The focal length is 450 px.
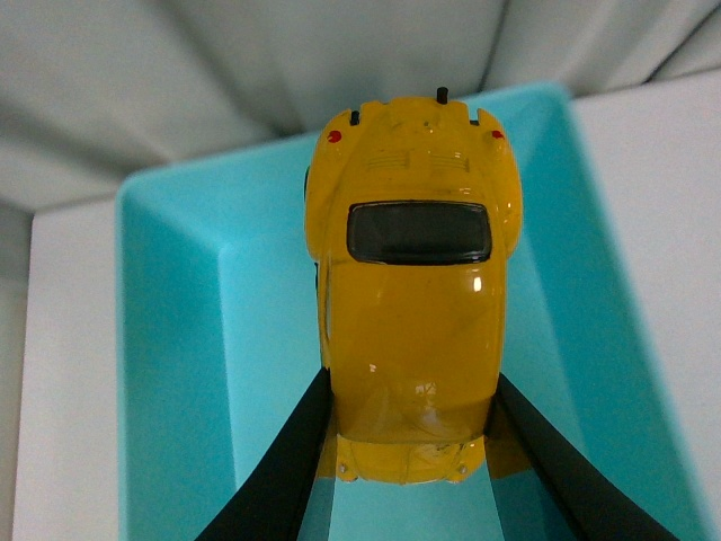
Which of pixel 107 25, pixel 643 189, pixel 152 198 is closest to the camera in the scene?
pixel 107 25

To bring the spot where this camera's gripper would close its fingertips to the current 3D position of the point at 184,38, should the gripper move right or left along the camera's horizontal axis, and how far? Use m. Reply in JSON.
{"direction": "left", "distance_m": 0.089}

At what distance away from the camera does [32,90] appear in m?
0.219

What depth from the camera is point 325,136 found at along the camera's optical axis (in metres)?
0.095

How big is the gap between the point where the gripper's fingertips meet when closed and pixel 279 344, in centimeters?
20.9

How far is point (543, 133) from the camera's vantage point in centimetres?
23.2

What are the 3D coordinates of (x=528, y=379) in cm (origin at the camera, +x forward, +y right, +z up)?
(27.1, 10.2, -6.2)

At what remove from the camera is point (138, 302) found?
23.2 centimetres

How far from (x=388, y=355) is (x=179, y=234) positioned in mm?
224

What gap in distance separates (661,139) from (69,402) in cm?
45.0

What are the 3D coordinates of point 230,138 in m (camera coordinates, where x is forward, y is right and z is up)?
(0.285, -0.082, 0.088)

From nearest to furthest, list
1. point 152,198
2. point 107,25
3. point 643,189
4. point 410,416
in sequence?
1. point 410,416
2. point 107,25
3. point 152,198
4. point 643,189

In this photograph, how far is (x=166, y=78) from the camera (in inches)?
8.73

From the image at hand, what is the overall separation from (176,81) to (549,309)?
24.8 centimetres

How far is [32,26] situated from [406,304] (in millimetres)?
197

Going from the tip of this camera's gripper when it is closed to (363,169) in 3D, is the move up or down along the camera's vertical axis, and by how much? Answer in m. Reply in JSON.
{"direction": "up", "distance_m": 0.042}

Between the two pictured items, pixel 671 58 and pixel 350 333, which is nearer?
pixel 350 333

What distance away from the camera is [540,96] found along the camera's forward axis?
20.7cm

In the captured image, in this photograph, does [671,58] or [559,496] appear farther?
[671,58]

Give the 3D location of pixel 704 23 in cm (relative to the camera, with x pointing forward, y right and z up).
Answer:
(26.9, 20.7, 15.3)

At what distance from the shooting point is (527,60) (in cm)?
26.5

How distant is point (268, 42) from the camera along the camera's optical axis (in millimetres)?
217

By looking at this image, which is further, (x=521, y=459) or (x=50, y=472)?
(x=50, y=472)

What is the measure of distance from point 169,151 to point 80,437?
0.674ft

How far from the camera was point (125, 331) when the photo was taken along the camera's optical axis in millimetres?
217

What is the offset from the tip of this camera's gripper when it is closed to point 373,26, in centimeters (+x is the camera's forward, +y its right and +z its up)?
(11.4, -0.2, 14.2)

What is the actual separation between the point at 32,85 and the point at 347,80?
156 mm
